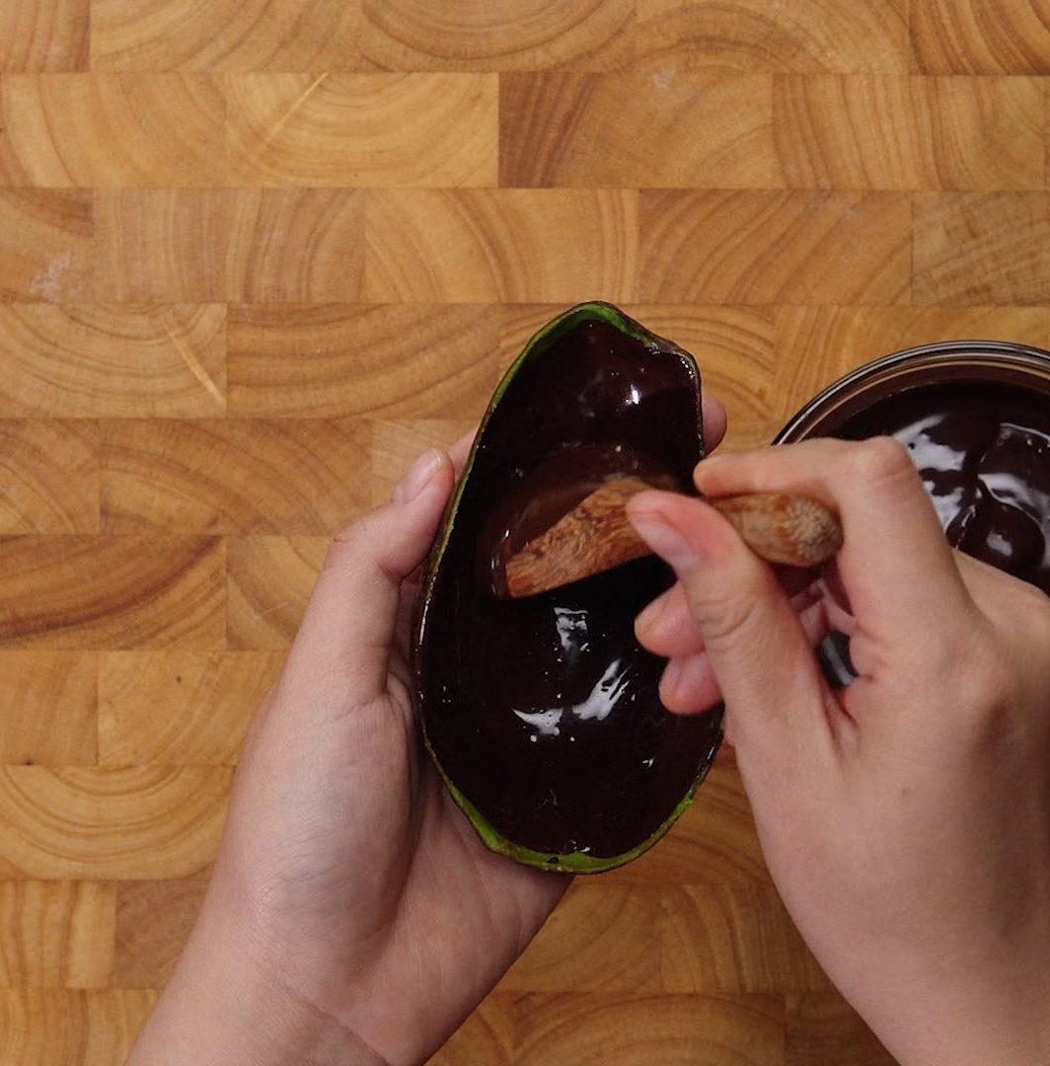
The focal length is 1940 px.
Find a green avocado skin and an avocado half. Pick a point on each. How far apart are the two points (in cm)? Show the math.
Green avocado skin: at (427, 600), depth ≈ 43.2 cm
Avocado half: at (566, 648), depth ≈ 45.9 cm
Offset in the image plane ≈ 3.4 cm
Depth offset = 45.9 - 43.2 = 2.7 cm
Straight-line distance = √(offset in the image plane² + depth offset²) = √(3.4² + 2.7²) = 4.3 cm
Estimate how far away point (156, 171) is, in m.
0.513
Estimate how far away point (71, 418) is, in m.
0.517
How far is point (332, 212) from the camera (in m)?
0.511
